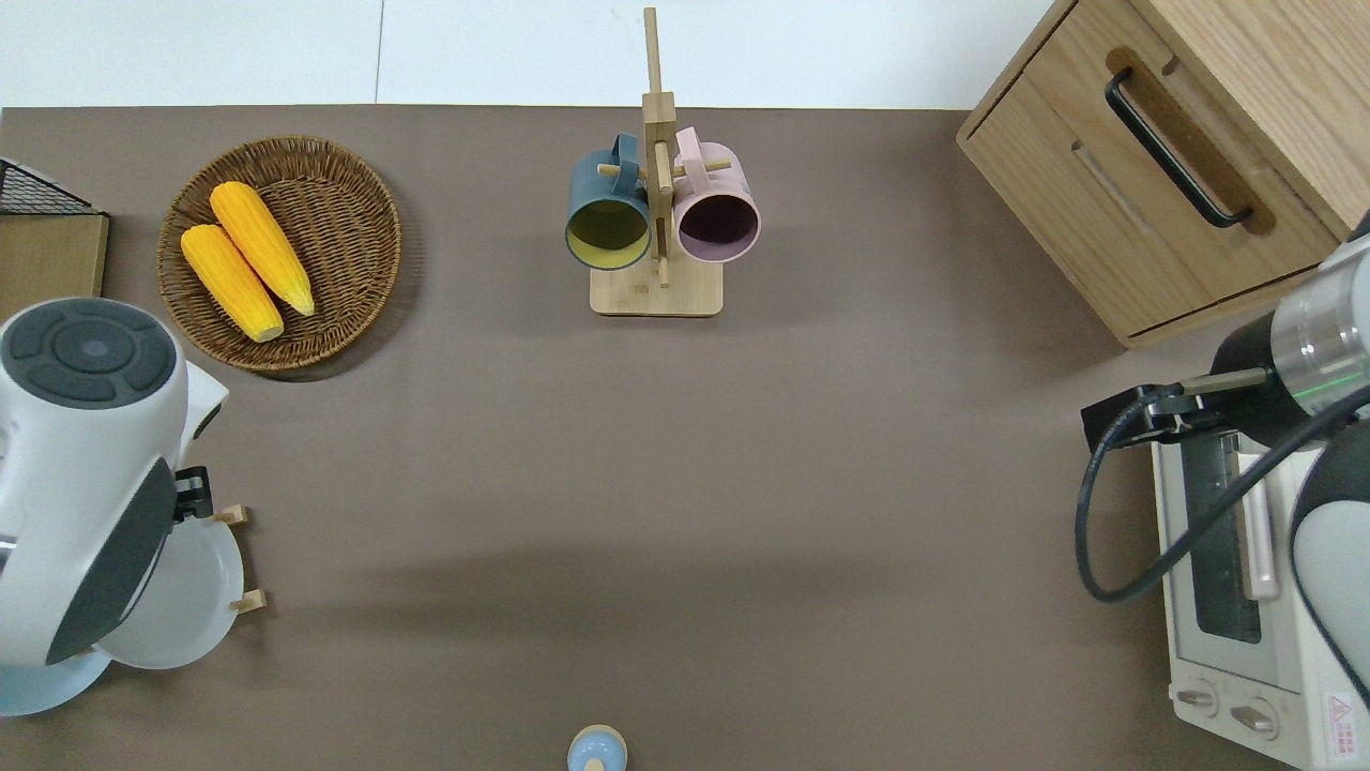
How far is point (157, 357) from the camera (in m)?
0.38
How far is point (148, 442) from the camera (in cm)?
38.1
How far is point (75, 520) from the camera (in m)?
0.35
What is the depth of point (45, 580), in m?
0.34
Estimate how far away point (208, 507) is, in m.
0.60
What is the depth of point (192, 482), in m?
0.57
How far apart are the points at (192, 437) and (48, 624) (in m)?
0.18
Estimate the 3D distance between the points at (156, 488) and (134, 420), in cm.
4.6
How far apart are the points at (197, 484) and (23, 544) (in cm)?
25.0
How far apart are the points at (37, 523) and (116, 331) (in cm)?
9.6
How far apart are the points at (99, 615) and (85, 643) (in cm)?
1.8
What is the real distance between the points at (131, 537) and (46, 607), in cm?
4.3
